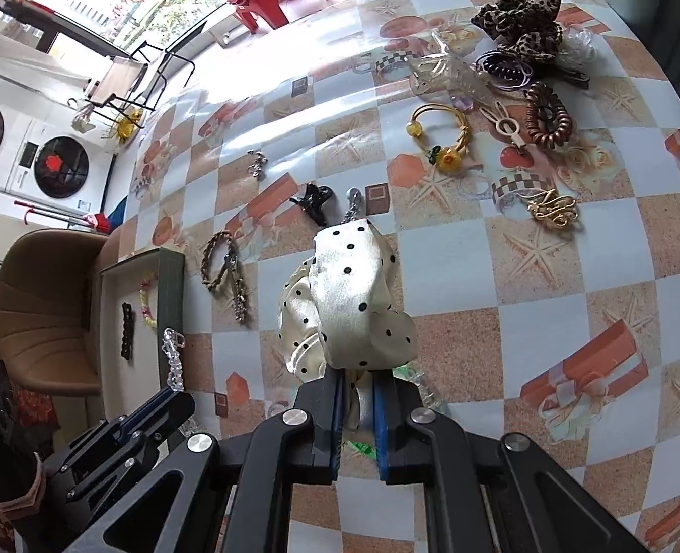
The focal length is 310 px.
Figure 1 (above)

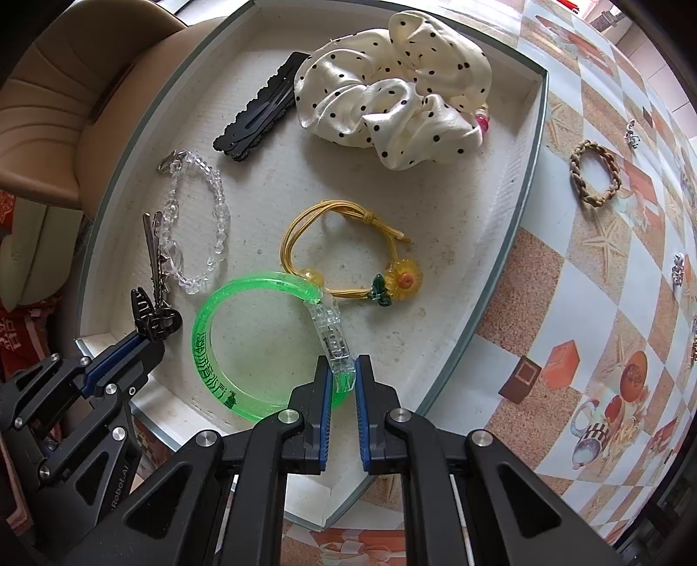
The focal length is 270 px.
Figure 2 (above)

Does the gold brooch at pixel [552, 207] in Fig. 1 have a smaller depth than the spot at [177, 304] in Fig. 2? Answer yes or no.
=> No
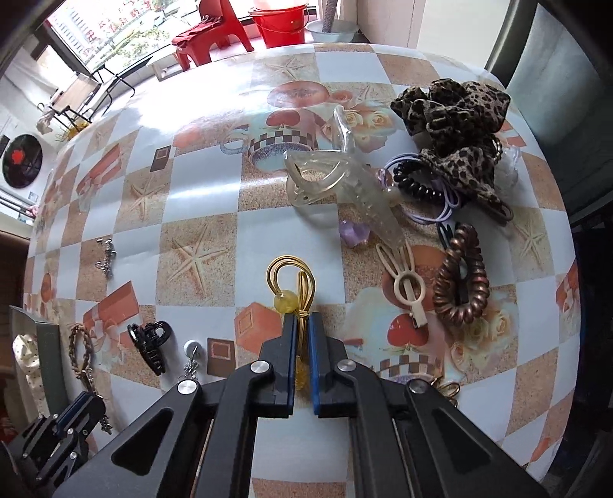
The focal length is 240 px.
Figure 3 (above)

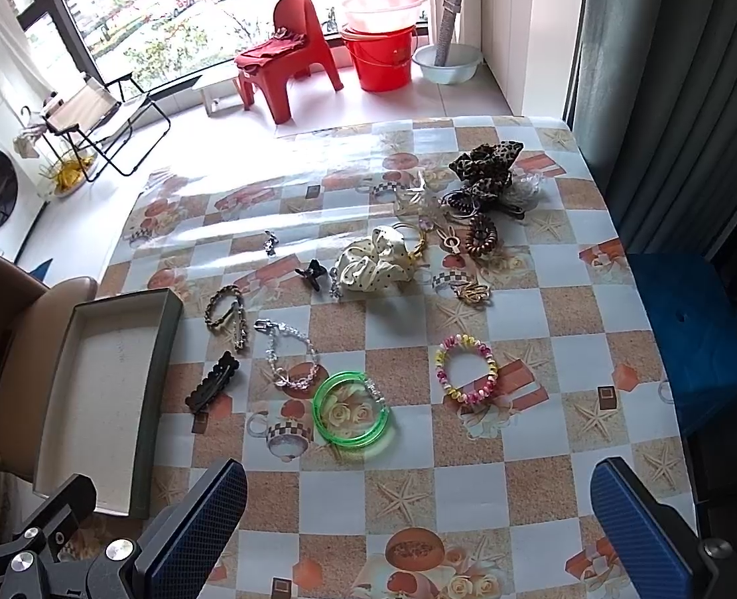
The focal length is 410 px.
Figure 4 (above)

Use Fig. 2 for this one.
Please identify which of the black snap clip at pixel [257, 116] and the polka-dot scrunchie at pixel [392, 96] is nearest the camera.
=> The polka-dot scrunchie
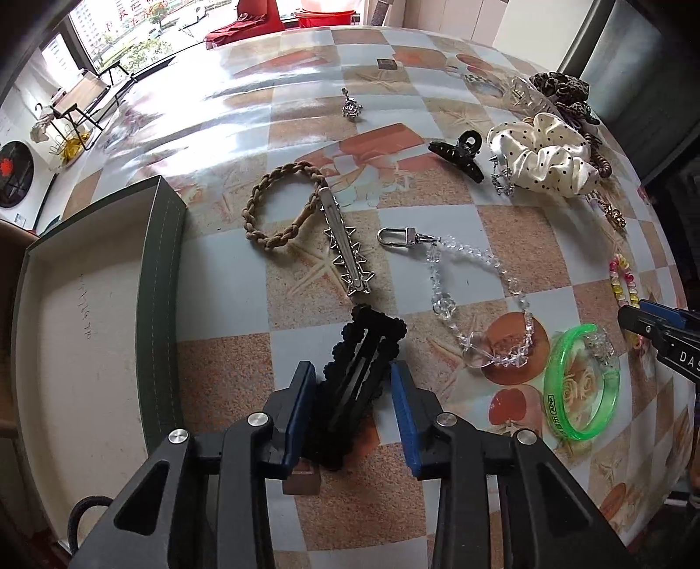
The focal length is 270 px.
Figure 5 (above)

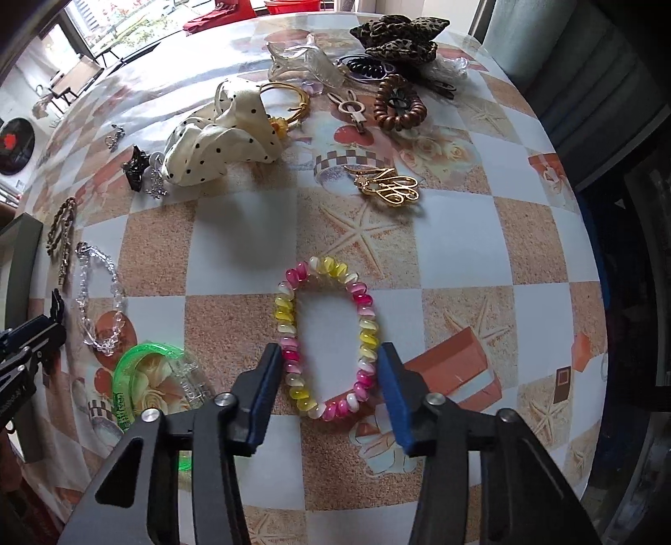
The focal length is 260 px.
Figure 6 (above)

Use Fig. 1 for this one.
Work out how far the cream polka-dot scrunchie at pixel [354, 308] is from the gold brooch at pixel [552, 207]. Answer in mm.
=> About 179 mm
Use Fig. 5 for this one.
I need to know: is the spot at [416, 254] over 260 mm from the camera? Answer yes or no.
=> No
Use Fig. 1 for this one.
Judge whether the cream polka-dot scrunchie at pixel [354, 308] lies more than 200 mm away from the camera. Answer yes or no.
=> No
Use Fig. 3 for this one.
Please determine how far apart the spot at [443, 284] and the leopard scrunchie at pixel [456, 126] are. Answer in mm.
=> About 102 mm
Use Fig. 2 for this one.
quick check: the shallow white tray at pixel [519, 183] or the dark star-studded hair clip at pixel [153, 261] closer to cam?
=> The shallow white tray
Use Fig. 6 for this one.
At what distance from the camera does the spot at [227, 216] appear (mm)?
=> About 143 mm
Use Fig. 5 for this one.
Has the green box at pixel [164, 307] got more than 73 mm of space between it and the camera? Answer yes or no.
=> Yes
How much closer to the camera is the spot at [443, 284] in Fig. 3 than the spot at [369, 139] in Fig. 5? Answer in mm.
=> 52 mm
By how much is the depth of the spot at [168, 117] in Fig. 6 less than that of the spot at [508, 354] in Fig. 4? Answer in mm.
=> 234 mm
